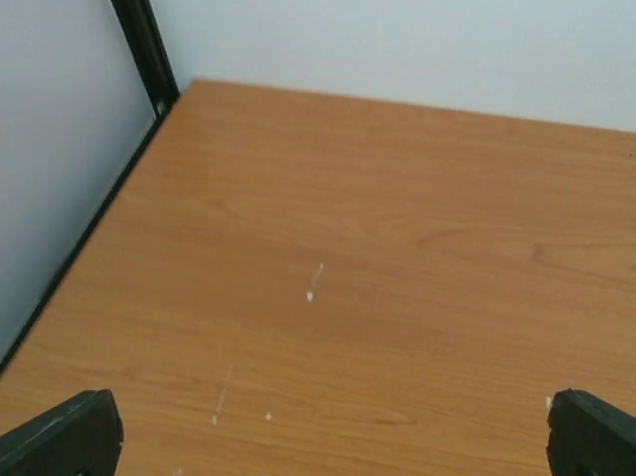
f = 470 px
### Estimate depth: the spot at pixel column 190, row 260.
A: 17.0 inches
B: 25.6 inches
A: 17.0 inches

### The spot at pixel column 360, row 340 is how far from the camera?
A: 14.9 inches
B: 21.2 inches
A: 14.9 inches

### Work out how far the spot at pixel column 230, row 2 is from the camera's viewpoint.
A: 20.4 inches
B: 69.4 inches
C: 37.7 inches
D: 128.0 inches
A: 20.4 inches

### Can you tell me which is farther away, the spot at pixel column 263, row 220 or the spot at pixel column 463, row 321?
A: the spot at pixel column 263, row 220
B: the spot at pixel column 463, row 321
A: the spot at pixel column 263, row 220

